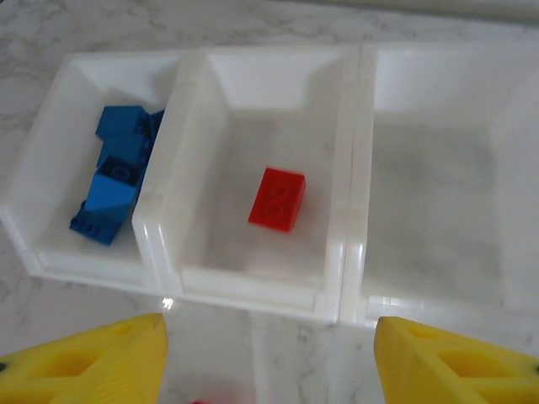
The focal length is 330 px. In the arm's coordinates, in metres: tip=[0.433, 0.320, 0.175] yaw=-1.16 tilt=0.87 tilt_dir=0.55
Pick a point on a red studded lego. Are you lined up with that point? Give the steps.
Red studded lego: at (275, 208)
Going straight down, the gripper lands at: (310, 346)
Gap right in the picture ≈ -0.019 m
Gap up in the picture ≈ 0.094 m
Picture right, in the arm's axes = (cos(yaw), sin(yaw)) = (cos(-1.16), sin(-1.16)) = (0.399, -0.917)
Picture up, in the arm's axes = (-sin(yaw), cos(yaw)) = (0.917, 0.399)
Move = gap right · picture right + gap up · picture up = -0.019 · (0.399, -0.917) + 0.094 · (0.917, 0.399) = (0.079, 0.055) m
New position = tip + move = (0.433, 0.320) + (0.079, 0.055) = (0.512, 0.375) m
Distance to move = √(0.079² + 0.055²) = 0.096 m
Lined up (within 0.02 m)? 0.096 ≥ 0.02, so no
